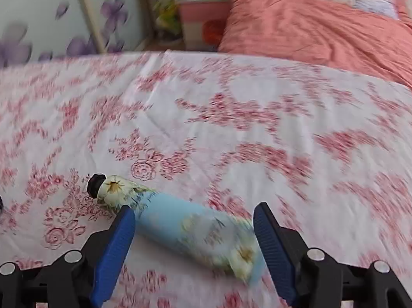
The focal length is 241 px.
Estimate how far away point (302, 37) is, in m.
0.876
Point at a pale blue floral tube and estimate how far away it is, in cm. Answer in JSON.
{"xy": [191, 225], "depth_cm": 11.9}
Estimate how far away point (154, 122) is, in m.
0.208
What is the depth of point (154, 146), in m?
0.188
